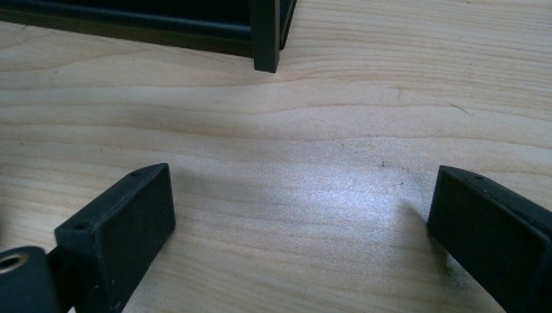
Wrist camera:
Please give distance of the spot at pixel x=263, y=39 from pixel x=431, y=101. Report lengths in cm. A rough figure will do. Tell me briefly. Answer: About 10cm.
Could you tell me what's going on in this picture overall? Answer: The view looks down at a pale surface with a wood-grain pattern and a soft patch of reflected light. Dark gripper fingers reach in from the lower left and lower right, with nothing held between them. Part of a black object with straight edges shows at the top left.
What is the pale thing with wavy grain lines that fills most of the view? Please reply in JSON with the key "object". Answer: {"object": "wood-grain surface"}
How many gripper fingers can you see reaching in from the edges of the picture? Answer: Two gripper fingers are visible.
